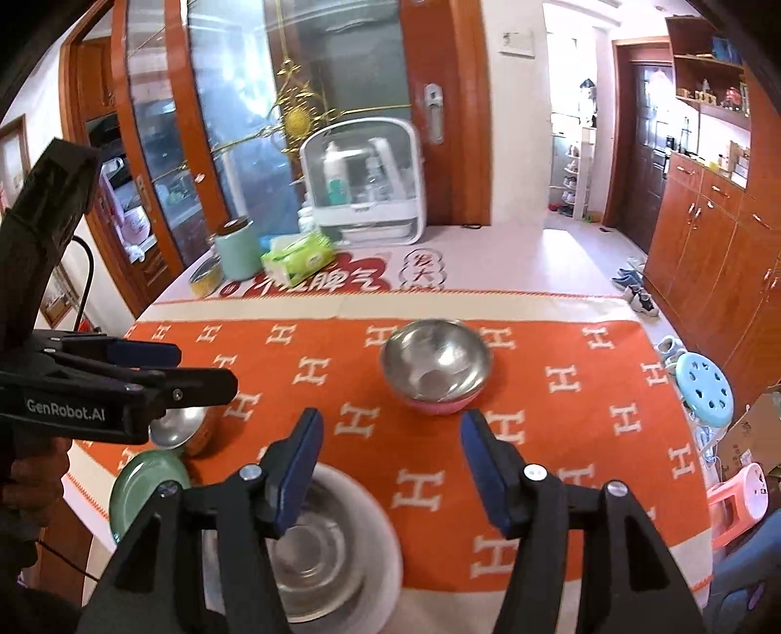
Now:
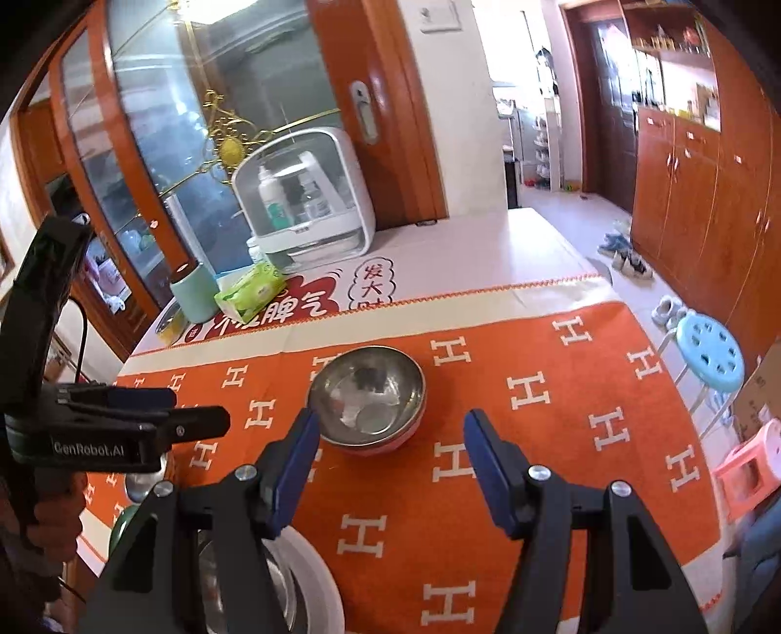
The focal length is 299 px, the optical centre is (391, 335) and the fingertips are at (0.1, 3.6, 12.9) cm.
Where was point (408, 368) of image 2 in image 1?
[474, 344]
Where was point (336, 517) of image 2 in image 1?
[394, 471]
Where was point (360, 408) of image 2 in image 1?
[426, 372]
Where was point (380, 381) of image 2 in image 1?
[448, 350]
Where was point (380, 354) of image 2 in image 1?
[449, 328]
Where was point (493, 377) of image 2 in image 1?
[534, 364]
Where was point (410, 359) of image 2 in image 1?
[477, 334]
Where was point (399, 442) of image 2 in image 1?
[459, 406]
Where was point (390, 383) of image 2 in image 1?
[456, 353]
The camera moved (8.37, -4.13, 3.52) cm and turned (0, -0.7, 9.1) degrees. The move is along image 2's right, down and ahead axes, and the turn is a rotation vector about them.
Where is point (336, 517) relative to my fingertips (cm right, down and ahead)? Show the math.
Match in image 1: (394, 471)
Lens distortion: too large to triangulate
Estimated depth: about 25.6 cm
Right of the camera: about -5.5 cm
Down from the camera: about 18.2 cm
From the fingertips = (right, down, depth) - fingertips = (-5.5, 18.2, 25.6) - (0.1, 3.6, 12.9) = (-5.6, 14.6, 12.7) cm
If I closed now, would that point be between the fingertips? no
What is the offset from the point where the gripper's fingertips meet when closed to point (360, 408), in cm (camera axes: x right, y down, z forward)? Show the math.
Match in image 1: (426, 372)
Lens distortion: small
With the camera's turn undone = (426, 372) rotated by (0, 0.7, -9.1) degrees = (435, 366)
Parallax in x = 435 - 360 = 75 px
Pixels from centre = 435 - 391 = 44 px
Depth = (focal length * move right - pixels from centre * move ahead) / parallax = (299 * 8.37 - 44 * 3.52) / 75 = (2502.63 - 154.88) / 75 = 2347.75 / 75 = 31.3 cm
Right of the camera: about -3.3 cm
Down from the camera: about 7.9 cm
From the fingertips = (right, down, depth) - fingertips = (-3.3, 7.9, 31.3) - (0.1, 3.6, 12.9) = (-3.4, 4.3, 18.4) cm
If I closed now, would that point be between the fingertips? no
